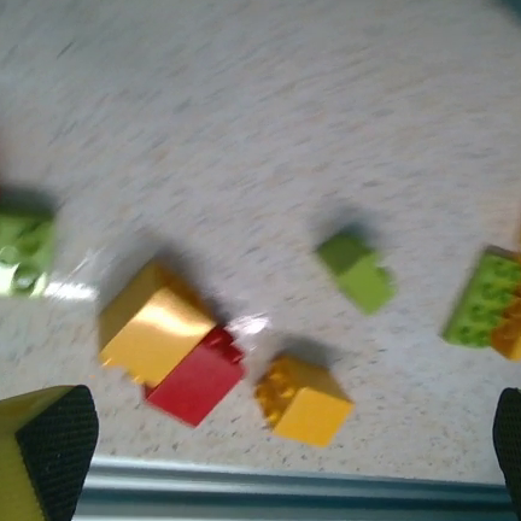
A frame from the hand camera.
farthest of the green brick at (498, 275) and the yellow lego at (305, 405): The green brick.
depth to the red lego at (209, 372): 8.5 inches.
length of the green brick at (498, 275): 2.5 inches.
grip width for the yellow lego at (305, 405): 2.0 inches.
the yellow lego at (305, 405)–the red lego at (209, 372) distance: 2.4 inches.
length estimate for the red lego at (209, 372): 1.7 inches.
